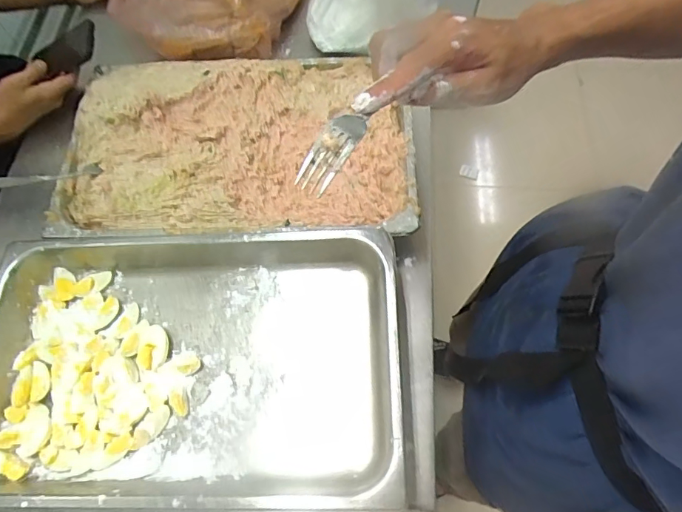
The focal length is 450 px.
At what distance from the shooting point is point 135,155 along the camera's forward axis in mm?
680

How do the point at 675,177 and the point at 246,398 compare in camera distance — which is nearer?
the point at 675,177

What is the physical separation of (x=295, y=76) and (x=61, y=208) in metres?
0.41

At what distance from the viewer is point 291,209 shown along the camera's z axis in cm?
64.8

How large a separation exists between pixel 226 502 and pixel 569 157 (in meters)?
1.77

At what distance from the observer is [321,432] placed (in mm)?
563

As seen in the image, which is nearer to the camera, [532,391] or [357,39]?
[532,391]

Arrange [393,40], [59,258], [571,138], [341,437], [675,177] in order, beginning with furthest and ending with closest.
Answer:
[571,138]
[59,258]
[341,437]
[393,40]
[675,177]

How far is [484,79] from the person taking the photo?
34.0 cm

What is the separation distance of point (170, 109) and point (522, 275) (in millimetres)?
581

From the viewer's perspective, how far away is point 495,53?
335mm

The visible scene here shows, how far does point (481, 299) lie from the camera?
0.63 m

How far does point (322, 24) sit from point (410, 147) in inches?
12.08

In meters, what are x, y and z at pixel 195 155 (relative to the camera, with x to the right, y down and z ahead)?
(-0.221, -0.152, 0.684)

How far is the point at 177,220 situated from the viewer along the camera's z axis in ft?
2.10

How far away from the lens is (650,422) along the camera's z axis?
267 mm

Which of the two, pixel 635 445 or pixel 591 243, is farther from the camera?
pixel 591 243

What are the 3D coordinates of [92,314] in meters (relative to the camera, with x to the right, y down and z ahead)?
(-0.351, 0.082, 0.634)

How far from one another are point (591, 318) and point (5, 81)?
3.041 feet

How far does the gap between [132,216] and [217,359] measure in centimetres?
23.8

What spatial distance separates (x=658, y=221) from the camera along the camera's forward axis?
0.909 ft

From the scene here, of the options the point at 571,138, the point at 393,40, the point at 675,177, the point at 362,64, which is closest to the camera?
the point at 675,177

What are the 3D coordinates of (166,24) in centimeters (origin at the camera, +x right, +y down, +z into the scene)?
(-30.4, -40.3, 78.5)
